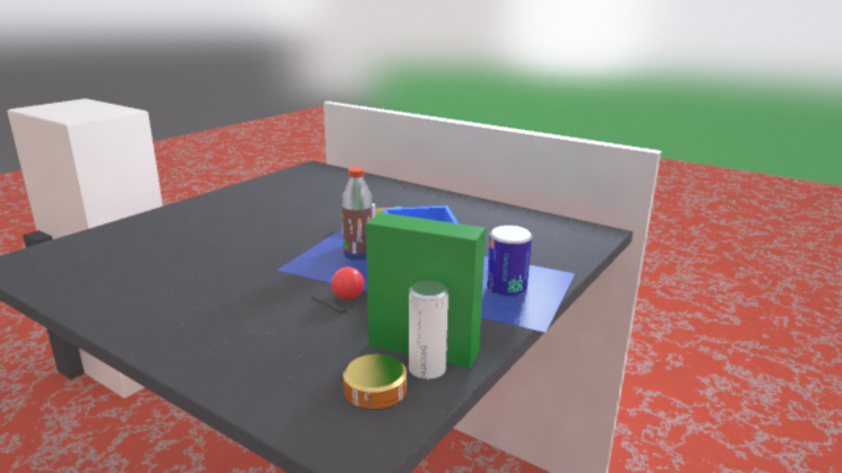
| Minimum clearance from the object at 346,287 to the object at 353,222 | 129 mm |
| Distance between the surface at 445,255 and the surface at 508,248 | 247 mm |
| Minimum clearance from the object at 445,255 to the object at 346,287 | 98 mm |
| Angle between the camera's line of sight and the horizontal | 23 degrees |
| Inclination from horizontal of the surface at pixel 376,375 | 0 degrees |
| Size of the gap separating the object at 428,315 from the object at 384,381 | 18 mm |
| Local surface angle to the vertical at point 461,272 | 0 degrees |
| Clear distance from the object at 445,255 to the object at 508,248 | 182 mm |
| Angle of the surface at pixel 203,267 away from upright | 90 degrees |
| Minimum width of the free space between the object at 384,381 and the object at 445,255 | 58 mm |
